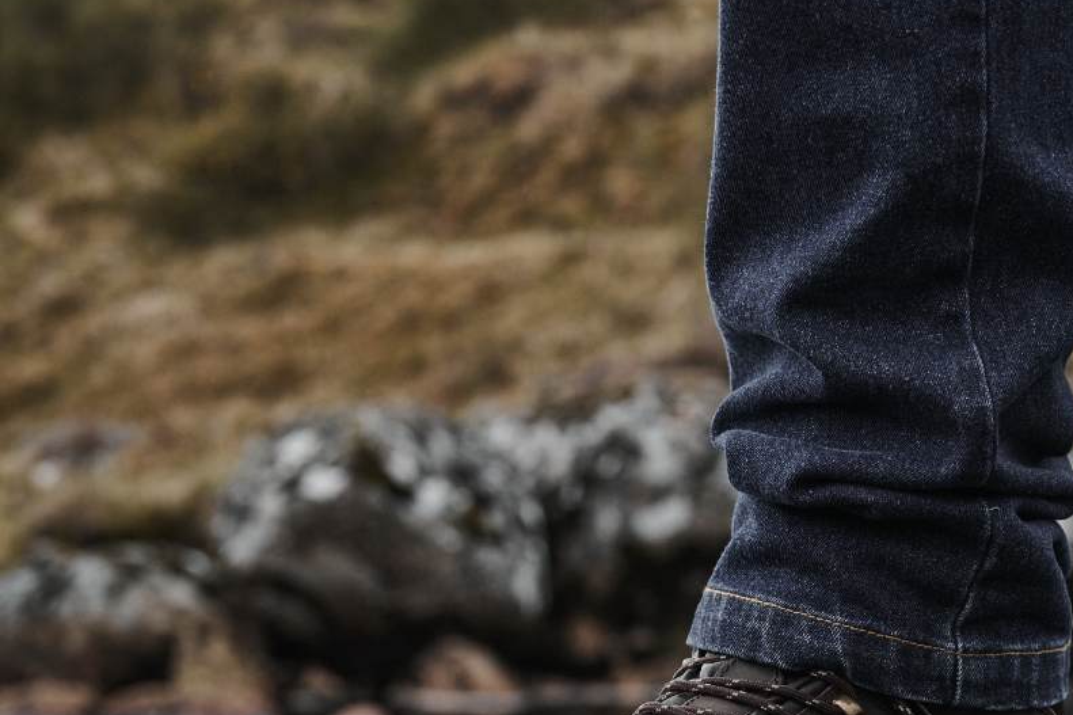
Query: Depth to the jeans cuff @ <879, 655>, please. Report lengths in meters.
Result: ~1.104 meters
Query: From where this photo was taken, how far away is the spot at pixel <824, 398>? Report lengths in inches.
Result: ~42.9 inches
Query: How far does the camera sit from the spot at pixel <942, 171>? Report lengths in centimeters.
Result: ~107.4 centimeters
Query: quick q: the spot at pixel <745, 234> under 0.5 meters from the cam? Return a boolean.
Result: False
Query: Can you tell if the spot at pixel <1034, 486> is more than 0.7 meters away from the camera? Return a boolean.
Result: True
